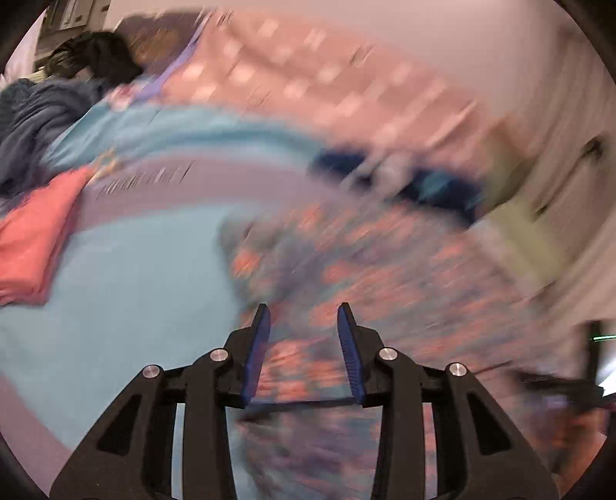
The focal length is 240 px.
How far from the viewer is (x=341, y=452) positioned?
0.094 metres

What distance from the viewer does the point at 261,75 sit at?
644 millimetres

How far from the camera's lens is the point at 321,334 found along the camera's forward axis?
0.146 meters

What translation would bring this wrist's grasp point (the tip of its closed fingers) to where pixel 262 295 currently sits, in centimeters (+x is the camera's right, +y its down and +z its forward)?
(-2.6, -0.6, 1.7)

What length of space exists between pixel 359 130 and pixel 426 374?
729 millimetres

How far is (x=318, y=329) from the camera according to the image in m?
0.148

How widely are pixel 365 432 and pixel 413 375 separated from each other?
0.257ft

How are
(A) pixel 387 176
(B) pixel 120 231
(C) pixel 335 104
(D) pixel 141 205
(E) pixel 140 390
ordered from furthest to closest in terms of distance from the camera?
(C) pixel 335 104 > (A) pixel 387 176 > (D) pixel 141 205 > (B) pixel 120 231 > (E) pixel 140 390

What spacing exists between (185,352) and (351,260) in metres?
0.151

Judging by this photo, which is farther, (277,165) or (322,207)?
(277,165)

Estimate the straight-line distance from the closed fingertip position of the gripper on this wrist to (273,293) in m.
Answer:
0.030

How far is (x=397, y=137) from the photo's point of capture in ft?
2.463

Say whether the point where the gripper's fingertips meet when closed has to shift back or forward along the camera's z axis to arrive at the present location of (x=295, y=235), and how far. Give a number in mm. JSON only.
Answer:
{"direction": "forward", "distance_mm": 74}

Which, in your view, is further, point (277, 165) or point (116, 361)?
point (277, 165)

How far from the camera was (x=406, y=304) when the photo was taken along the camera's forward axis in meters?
0.192

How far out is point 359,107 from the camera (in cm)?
73.9

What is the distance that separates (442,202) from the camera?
0.374 metres

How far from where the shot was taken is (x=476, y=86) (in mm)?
808

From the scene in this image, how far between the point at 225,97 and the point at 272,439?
744 millimetres

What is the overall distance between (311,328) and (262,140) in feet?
1.369

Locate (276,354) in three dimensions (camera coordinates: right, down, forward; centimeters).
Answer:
(-1.6, 6.0, 12.8)

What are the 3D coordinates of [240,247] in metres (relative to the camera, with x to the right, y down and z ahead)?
(-0.048, -0.002, 0.172)

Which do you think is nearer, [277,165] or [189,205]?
[189,205]

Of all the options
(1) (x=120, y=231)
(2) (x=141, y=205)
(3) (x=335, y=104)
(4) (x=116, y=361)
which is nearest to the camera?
(4) (x=116, y=361)

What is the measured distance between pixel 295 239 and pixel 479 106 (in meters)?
1.401

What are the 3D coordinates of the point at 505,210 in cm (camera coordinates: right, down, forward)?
(111.8, -22.0, 95.3)

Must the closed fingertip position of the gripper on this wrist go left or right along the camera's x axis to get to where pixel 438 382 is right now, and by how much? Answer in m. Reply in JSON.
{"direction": "right", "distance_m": 0.048}
